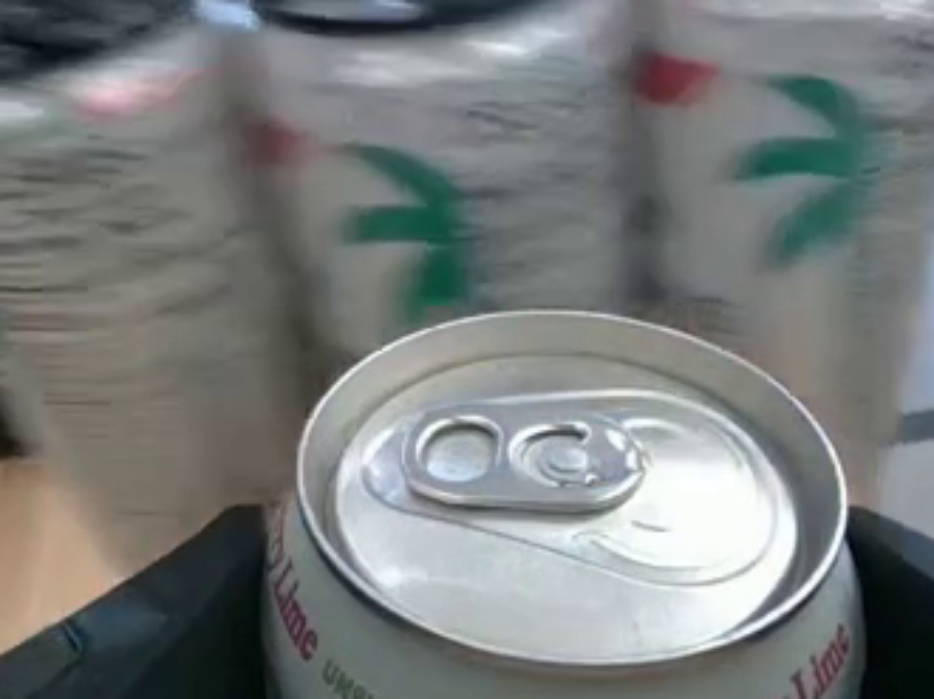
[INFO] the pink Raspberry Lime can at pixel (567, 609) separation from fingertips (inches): 1.2
